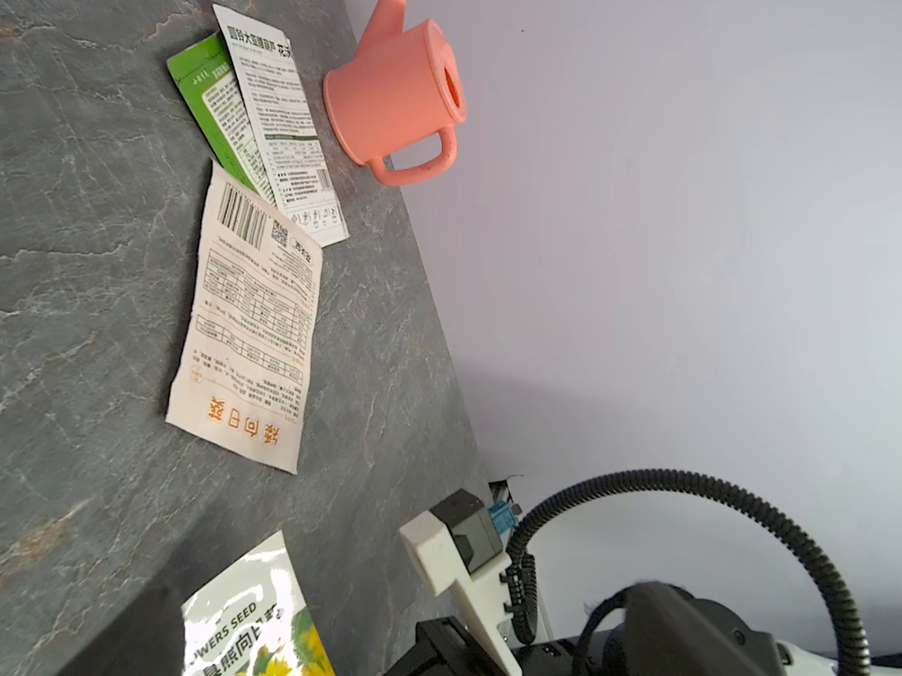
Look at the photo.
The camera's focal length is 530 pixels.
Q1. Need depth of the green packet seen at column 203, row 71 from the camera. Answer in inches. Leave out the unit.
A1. 13.9

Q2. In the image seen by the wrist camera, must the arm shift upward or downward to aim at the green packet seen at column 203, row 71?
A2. up

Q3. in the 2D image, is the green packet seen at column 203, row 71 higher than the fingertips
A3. yes

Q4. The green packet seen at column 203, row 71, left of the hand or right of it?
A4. left

